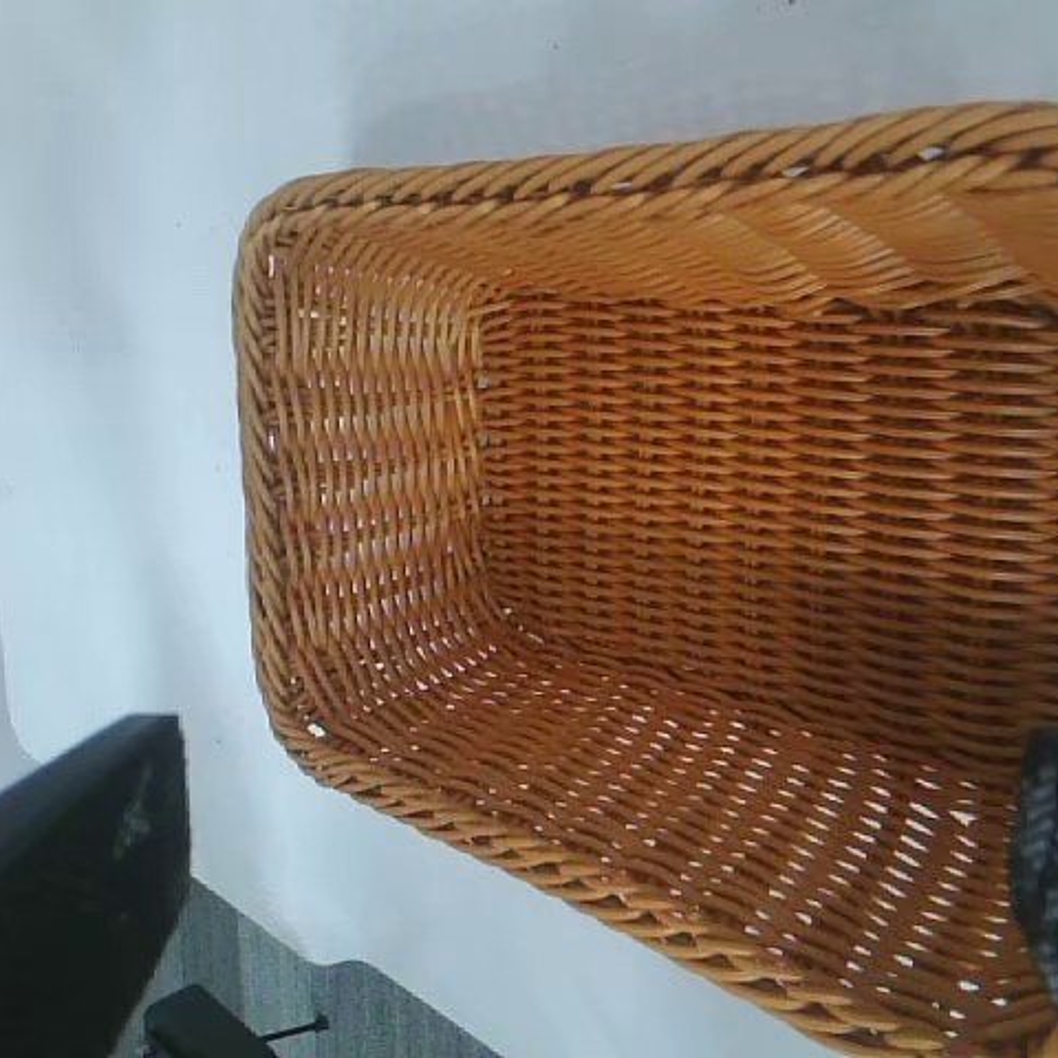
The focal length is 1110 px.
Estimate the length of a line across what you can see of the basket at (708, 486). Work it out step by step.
Physical size ≈ 18.8 cm
Edge pixels: (718, 140), (771, 1011)
Size in the image = √((771 − 718)² + (1011 − 140)²) = 873 px
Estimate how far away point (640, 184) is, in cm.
24.4
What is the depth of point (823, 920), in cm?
26.3
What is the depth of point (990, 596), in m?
0.287
